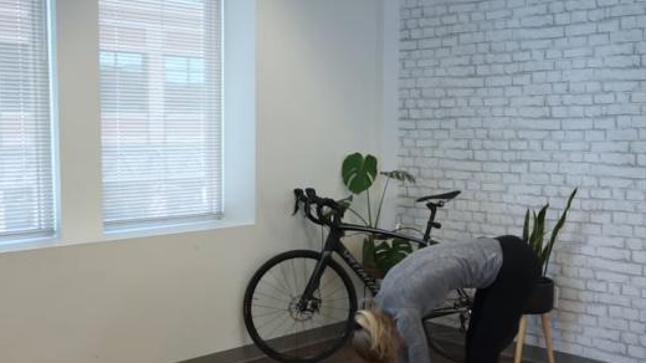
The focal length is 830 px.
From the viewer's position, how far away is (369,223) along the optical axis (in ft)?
19.1

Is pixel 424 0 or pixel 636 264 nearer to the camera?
pixel 636 264

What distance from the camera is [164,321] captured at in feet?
15.6

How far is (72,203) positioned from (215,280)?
1.04 m

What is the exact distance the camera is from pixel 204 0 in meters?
5.26

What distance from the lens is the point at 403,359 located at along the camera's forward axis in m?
3.49

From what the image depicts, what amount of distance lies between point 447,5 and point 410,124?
2.83 ft

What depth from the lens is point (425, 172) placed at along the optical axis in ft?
19.3

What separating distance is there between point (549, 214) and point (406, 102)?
4.44ft

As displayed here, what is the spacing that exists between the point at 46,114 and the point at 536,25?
302 centimetres

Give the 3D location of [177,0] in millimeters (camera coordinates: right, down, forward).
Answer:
(-898, -1109, 5113)

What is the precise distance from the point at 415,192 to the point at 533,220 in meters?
0.96

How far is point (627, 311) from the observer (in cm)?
491

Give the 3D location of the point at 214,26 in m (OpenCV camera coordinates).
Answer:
(-0.70, -0.99, 5.33)

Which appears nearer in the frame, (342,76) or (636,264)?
(636,264)

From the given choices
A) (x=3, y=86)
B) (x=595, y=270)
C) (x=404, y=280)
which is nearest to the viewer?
(x=404, y=280)

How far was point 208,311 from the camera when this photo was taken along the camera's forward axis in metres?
4.99

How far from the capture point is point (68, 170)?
4.39 m

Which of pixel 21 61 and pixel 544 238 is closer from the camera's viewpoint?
pixel 21 61

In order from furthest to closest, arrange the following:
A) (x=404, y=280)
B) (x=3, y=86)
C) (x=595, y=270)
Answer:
(x=595, y=270) > (x=3, y=86) > (x=404, y=280)

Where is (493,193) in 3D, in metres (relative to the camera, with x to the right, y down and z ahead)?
(1.14, 0.08, 5.53)

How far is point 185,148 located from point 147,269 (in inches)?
35.6

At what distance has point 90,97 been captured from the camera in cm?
446
